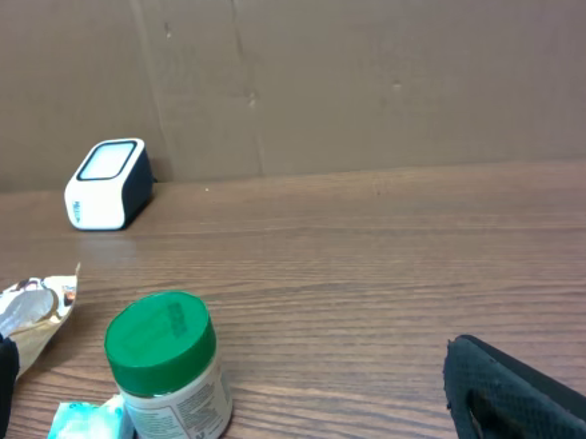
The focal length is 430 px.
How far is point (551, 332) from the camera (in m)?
0.31
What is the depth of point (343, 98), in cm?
58.2
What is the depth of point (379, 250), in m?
0.44
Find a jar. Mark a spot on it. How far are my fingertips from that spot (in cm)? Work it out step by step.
Where the fingertips would meet: pixel (238, 355), depth ≈ 9.5 cm
Jar: pixel (160, 336), depth ≈ 25.7 cm
Ahead = object depth - fingertip depth = 25.7 - 9.5 = 16.2 cm
Right of the fingertips ≈ -4.6 cm
Down from the fingertips ≈ 4.8 cm
Total distance = √(ahead² + right² + down²) = √(16.2² + (-4.6)² + 4.8²) = 17.5 cm
